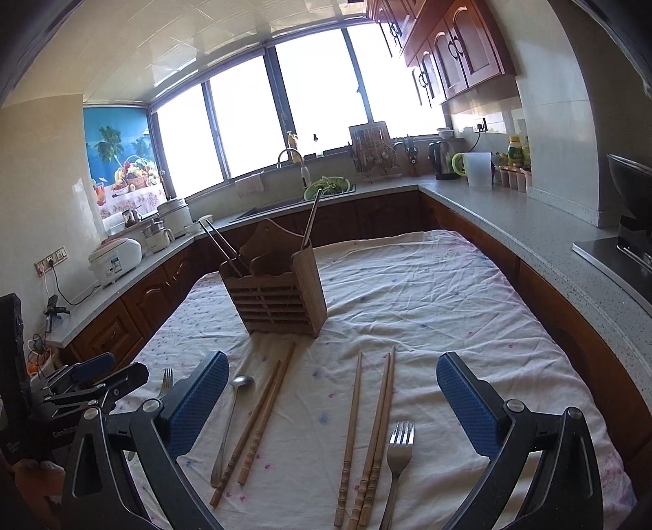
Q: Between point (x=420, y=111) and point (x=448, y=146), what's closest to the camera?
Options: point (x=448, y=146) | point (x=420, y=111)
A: point (x=448, y=146)
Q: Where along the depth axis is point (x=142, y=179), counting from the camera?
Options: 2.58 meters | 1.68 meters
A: 1.68 meters
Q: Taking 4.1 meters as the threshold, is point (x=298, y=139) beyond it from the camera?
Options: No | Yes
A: No
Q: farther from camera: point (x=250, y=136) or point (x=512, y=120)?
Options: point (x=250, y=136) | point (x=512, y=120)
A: point (x=250, y=136)
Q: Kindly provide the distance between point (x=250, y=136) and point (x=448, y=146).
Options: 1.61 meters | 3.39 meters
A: 1.61 meters
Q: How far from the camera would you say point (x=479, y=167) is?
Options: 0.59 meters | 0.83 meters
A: 0.83 meters
